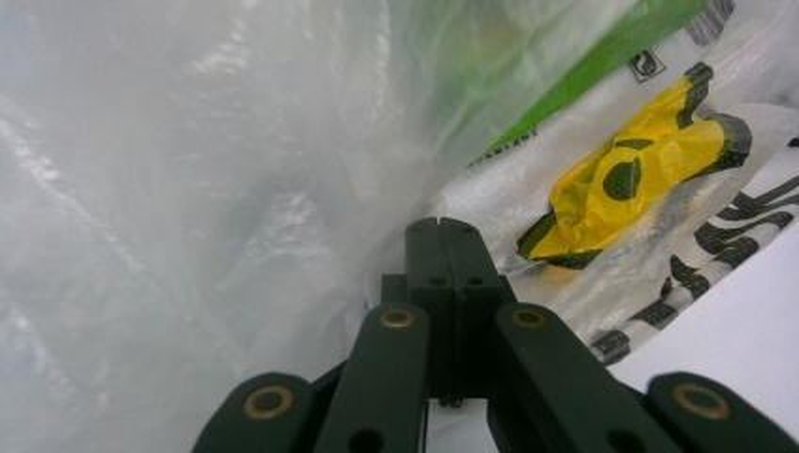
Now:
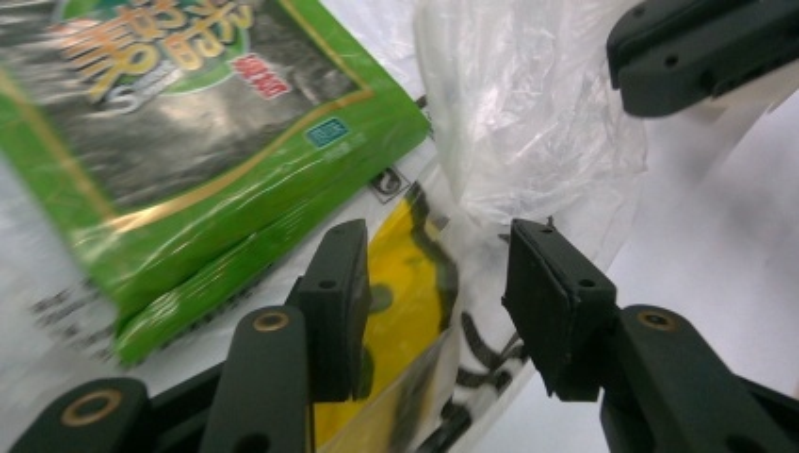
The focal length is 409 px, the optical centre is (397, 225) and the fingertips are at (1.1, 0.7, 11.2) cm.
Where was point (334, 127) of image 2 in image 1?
out of view
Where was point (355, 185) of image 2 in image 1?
[613, 64]
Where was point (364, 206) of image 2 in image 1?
[622, 84]
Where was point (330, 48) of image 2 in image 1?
out of view
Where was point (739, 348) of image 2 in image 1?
out of view
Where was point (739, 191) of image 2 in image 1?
out of view
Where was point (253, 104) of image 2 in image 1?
out of view
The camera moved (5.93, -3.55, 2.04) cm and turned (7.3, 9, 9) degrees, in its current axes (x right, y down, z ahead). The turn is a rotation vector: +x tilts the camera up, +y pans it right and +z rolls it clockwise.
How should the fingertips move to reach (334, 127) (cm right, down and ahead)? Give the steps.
Match in image 1: out of view, so can't triangulate
Depth ~ 12.7 cm
Right of the camera = (x - centre x) * depth / focal length = (334 - 397) * 12.7 / 409 = -2.0 cm
Down from the camera = (y - centre y) * depth / focal length = (127 - 225) * 12.7 / 409 = -3.0 cm
Offset = (right, down, depth) - fingertips = (-2.0, -3.0, 12.7) - (1.1, 0.7, 11.2) = (-3.1, -3.7, 1.5) cm
Between the fingers? no
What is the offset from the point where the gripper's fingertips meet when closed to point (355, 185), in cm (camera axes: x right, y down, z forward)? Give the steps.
Match in image 1: (613, 64)
Lens distortion: small
Without the rotation = (613, 64) rotated by (-7.3, -9, -9) degrees = (509, 106)
Disparity in x = 509 - 355 = 154 px
Pixels from centre = 509 - 397 = 112 px
Depth = (focal length * move right - pixels from centre * move ahead) / disparity = (409 * 5.93 - 112 * 2.04) / 154 = (2425.37 - 228.48) / 154 = 2196.89 / 154 = 14.3 cm
Right of the camera = (x - centre x) * depth / focal length = (355 - 397) * 14.3 / 409 = -1.5 cm
Down from the camera = (y - centre y) * depth / focal length = (185 - 225) * 14.3 / 409 = -1.4 cm
Offset = (right, down, depth) - fingertips = (-1.5, -1.4, 14.3) - (1.1, 0.7, 11.2) = (-2.6, -2.1, 3.1) cm
Between the fingers? no
